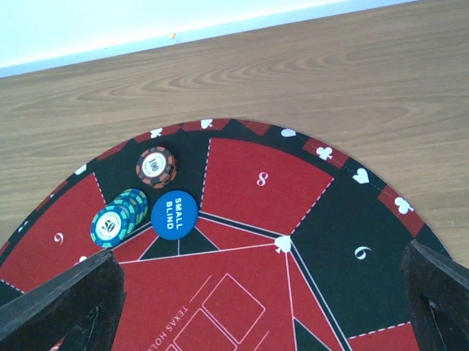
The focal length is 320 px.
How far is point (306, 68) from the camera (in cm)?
35.0
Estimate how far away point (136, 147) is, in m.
0.354
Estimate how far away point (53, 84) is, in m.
0.425
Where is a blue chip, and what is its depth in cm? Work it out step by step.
Location: (175, 210)
Endpoints: (153, 225), (196, 204)
Size in the image = √((196 − 153)² + (225 − 204)²) = 48 px
Actual size ≈ 4.7 cm
Distance = focal length × actual size ÷ size in the image = 320 × 4.7 ÷ 48 = 31.3 cm
